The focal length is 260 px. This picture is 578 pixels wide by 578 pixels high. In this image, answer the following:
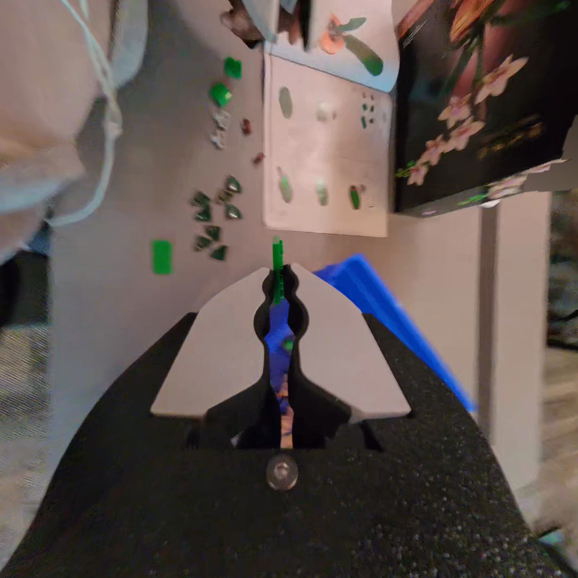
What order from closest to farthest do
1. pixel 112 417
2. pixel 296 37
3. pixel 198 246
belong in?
pixel 112 417 < pixel 296 37 < pixel 198 246

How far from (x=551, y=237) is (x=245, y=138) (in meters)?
2.196

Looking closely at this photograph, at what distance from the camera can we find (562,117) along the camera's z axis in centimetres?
20.8

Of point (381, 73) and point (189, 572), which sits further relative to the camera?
point (381, 73)

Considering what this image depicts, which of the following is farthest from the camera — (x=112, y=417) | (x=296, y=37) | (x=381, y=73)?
(x=381, y=73)

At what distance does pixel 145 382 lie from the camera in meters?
0.069

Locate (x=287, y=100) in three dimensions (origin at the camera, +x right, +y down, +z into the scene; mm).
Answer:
(-3, -218, 305)

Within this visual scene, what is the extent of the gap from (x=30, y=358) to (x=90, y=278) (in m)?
0.823

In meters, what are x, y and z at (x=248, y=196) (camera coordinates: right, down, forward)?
(-0.047, -0.104, 0.293)

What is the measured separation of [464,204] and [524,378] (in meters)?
0.390

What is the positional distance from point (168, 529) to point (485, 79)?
15.20 inches

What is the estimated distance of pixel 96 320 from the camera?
0.241 meters

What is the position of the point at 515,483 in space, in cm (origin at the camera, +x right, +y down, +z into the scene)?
(41.1, 35.5, 49.1)

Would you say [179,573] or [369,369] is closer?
[179,573]

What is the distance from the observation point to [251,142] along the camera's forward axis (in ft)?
0.963

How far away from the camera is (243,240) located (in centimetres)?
29.3

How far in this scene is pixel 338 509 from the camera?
45 mm

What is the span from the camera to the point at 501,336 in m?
0.468

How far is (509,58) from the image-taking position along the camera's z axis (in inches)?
9.48

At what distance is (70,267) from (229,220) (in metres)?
0.152

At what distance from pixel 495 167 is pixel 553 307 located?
83.43 inches

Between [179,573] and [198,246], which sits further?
[198,246]

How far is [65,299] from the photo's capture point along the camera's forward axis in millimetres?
232
